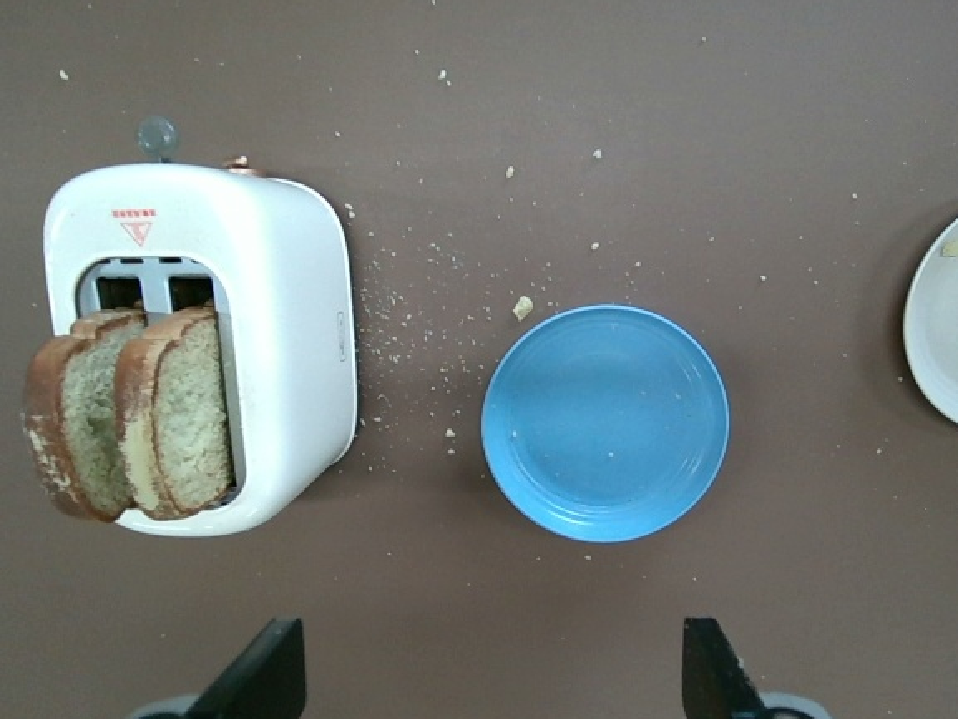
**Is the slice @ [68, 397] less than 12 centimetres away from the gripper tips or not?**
no

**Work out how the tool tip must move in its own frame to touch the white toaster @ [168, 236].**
left: 19.3 centimetres / up: 12.9 centimetres / forward: 19.9 centimetres

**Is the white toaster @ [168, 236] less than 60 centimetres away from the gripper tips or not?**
yes

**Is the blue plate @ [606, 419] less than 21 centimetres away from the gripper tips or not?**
no

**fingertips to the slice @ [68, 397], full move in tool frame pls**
left: 21.9 centimetres / up: 4.5 centimetres / forward: 15.2 centimetres

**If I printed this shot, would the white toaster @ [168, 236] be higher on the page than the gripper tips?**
yes

